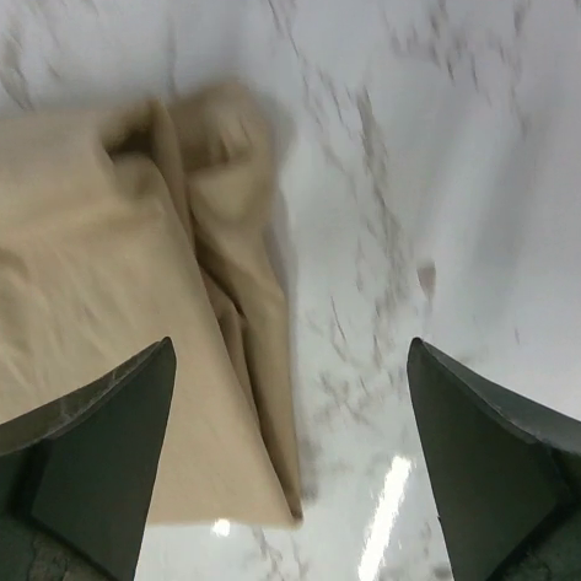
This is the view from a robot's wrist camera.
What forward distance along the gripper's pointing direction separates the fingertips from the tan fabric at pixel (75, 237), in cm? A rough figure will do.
5
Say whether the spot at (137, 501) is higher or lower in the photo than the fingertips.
Lower
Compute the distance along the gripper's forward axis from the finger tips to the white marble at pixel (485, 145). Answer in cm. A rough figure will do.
6
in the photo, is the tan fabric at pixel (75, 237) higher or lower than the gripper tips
Higher
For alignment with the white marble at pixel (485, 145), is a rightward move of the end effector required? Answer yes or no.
Yes
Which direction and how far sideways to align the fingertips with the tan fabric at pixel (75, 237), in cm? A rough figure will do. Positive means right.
-8
